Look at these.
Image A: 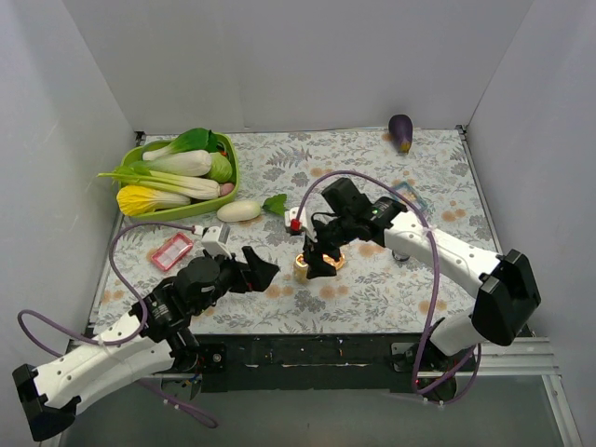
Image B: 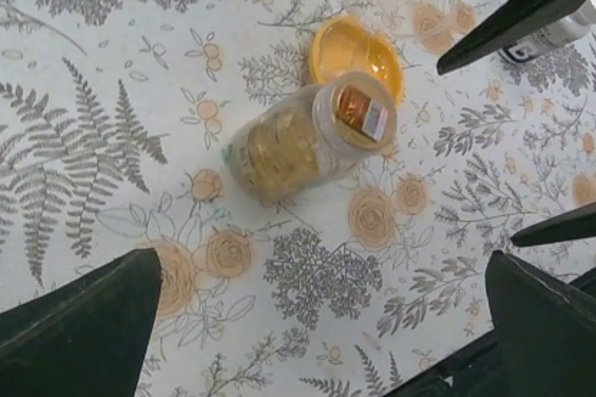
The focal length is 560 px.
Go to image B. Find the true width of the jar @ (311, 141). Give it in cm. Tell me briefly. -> 4.5 cm wide.
